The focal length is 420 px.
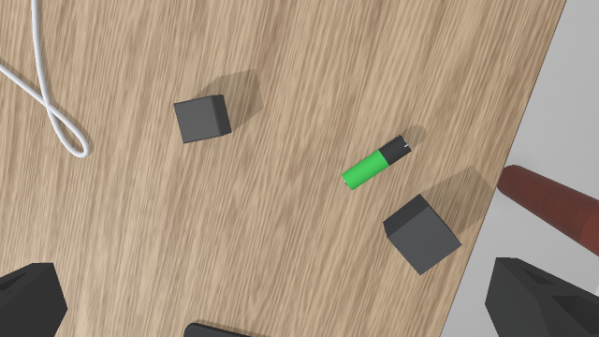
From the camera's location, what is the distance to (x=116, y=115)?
0.416 meters

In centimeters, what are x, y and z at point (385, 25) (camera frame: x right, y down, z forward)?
(7.6, -12.7, 37.5)

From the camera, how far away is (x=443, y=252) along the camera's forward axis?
0.362m

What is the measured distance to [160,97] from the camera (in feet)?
1.339

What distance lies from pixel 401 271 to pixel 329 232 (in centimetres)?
8.0

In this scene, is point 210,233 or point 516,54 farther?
point 210,233

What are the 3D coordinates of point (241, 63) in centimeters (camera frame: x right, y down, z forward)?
(-5.4, -9.8, 39.4)

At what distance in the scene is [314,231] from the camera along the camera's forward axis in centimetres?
41.7

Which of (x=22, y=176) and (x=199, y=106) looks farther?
(x=22, y=176)

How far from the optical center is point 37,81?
0.418 metres

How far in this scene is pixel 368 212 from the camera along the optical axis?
40.8 cm

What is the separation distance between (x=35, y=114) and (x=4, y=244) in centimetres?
15.0

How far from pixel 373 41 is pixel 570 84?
99.2 cm

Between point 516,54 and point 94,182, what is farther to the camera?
point 94,182

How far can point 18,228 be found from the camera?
0.450m

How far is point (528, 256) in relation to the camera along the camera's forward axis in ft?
3.980

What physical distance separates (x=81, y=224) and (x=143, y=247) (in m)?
0.070
